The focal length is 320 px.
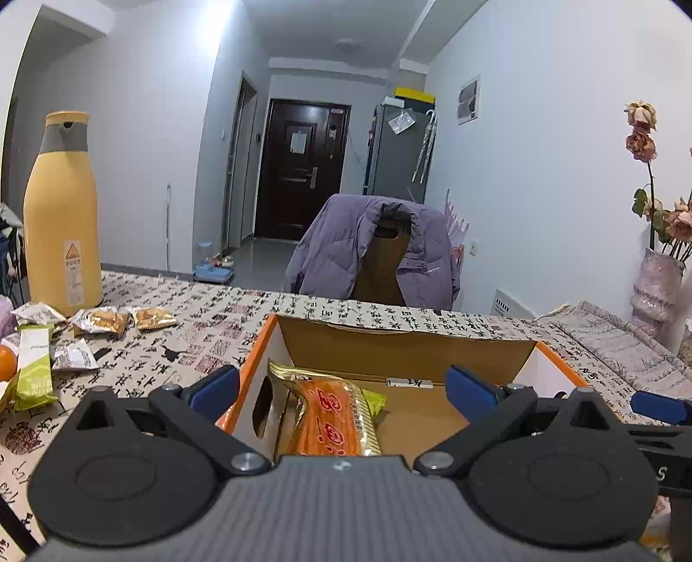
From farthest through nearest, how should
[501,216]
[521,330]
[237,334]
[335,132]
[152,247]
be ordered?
[335,132]
[152,247]
[501,216]
[521,330]
[237,334]

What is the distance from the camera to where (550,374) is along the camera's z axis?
311 millimetres

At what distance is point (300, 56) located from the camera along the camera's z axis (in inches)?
139.45

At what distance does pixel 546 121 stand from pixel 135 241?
3060mm

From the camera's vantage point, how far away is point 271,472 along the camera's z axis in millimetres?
55

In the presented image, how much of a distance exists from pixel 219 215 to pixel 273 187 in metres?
1.54

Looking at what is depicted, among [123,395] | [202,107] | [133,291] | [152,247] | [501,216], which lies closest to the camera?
[123,395]

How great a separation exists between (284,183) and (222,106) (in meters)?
1.99

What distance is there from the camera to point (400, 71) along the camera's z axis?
3.07 meters

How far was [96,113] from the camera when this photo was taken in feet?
6.51

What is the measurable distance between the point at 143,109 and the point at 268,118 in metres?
2.36

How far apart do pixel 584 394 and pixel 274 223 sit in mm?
4747

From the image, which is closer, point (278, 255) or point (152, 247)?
point (152, 247)

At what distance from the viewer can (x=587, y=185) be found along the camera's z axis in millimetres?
878

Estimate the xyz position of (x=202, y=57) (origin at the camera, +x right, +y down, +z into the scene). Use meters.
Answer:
(-1.162, -1.903, 1.974)

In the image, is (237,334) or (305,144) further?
(305,144)

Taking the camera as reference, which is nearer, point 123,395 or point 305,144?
point 123,395

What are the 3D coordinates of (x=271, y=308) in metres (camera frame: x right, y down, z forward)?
(-0.118, 0.034, 0.524)

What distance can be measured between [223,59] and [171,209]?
55.54 inches

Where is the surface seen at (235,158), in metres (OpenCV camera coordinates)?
(-1.248, -1.491, 3.366)

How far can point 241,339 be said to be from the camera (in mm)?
413

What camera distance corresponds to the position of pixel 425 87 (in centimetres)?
305.3

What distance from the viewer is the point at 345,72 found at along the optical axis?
3.76 meters
